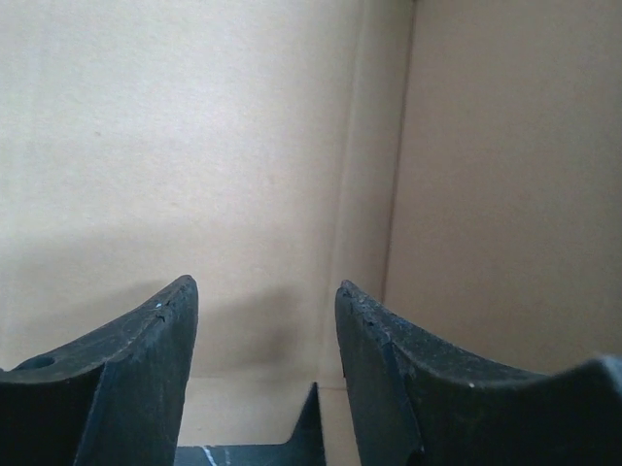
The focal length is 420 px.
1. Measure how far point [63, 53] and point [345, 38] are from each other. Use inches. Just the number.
4.8
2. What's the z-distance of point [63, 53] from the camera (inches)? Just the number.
6.1
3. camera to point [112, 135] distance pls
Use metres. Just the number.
0.161
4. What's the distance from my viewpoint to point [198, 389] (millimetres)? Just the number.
175
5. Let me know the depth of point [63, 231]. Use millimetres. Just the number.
155
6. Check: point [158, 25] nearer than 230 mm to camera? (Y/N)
Y.
